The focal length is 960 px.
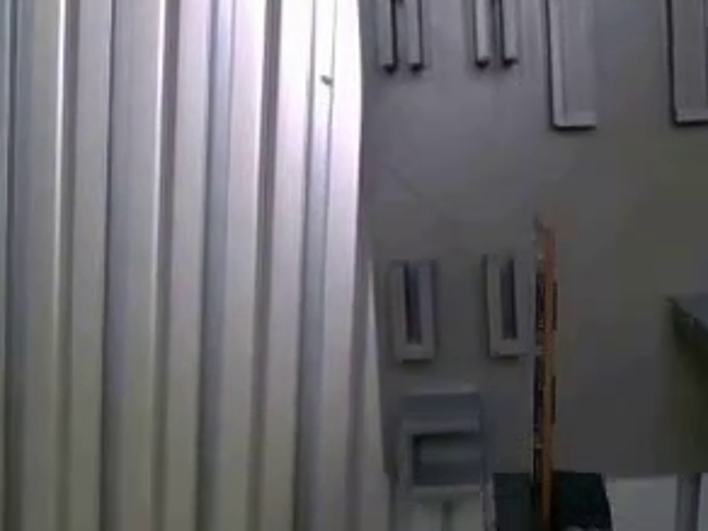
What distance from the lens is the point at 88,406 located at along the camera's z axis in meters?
0.402

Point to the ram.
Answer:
(546, 350)

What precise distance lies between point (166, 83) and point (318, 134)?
63mm

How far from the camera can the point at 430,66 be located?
363 mm

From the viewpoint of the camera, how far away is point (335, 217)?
0.383m

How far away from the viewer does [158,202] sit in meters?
0.390

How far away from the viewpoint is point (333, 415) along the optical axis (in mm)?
394

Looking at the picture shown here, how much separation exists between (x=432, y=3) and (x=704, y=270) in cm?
14.8

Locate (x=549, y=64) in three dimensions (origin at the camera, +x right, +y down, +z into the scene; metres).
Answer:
(0.075, -0.077, 0.357)

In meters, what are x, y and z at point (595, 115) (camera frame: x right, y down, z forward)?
(0.092, -0.057, 0.356)

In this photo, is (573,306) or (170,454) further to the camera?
(170,454)

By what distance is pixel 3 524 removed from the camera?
16.26 inches

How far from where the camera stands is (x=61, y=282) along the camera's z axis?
15.68 inches

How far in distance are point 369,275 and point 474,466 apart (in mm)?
84

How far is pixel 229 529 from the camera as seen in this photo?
1.326 ft

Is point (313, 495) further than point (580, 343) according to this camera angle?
Yes

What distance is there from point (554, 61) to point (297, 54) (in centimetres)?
10.0

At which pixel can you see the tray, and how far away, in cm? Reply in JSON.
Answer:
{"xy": [631, 229], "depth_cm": 36.4}
